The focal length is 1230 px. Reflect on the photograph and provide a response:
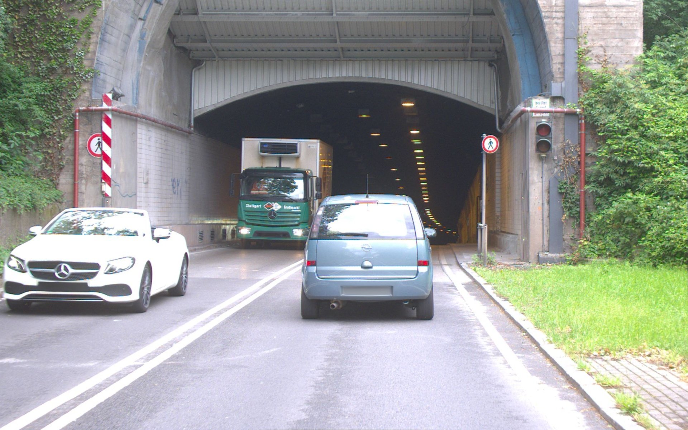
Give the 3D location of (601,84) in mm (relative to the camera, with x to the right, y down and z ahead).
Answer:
(5981, -2882, 28239)

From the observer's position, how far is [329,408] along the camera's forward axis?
355 inches

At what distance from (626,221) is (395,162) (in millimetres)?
52980

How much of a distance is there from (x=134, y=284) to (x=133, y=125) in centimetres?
1497

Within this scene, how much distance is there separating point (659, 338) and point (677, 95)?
16.4 meters

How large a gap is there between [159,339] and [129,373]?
2.55 meters

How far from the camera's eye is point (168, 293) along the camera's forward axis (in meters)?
17.2

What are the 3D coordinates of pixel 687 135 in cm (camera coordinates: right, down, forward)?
(739, -159, 2625)

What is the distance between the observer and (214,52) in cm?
3834

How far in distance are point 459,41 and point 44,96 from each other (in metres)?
12.7

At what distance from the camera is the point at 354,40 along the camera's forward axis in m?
36.5

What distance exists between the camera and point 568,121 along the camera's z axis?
93.2ft

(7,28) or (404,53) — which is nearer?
(7,28)

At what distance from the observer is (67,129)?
1188 inches

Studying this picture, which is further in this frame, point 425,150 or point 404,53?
point 425,150

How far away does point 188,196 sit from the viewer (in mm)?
37476

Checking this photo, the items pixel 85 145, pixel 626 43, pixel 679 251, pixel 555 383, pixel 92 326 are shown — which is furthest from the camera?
pixel 85 145

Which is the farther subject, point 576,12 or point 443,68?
point 443,68

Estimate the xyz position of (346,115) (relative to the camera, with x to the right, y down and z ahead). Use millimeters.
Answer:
(197, -3968, 51292)

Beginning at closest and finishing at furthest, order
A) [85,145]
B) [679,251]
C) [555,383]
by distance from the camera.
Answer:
[555,383] < [679,251] < [85,145]

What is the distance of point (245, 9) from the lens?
3540 centimetres

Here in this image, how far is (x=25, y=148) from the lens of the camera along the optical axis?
28395mm

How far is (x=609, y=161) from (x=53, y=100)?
13.4m
